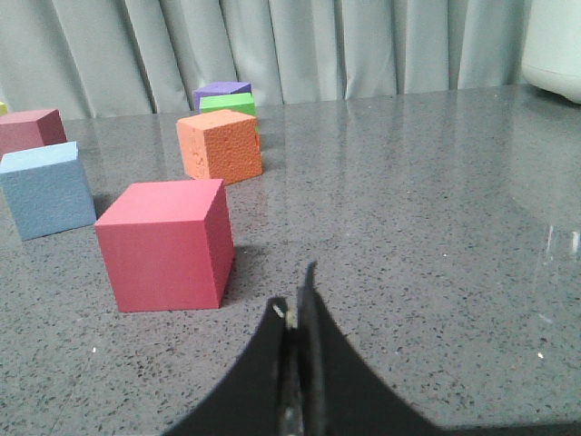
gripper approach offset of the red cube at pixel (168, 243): 5 inches
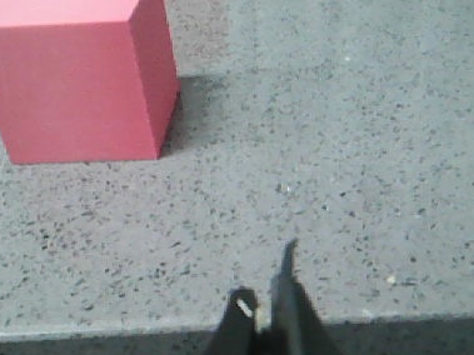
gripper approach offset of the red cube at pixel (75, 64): 5 inches
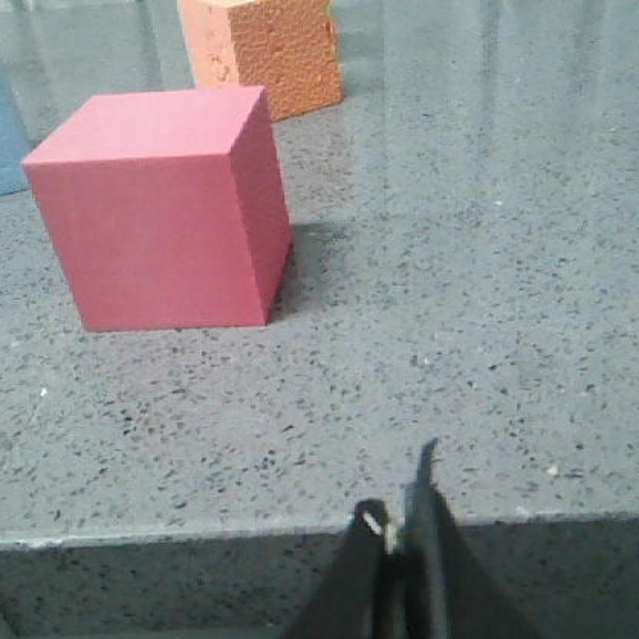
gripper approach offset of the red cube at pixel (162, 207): 5 inches
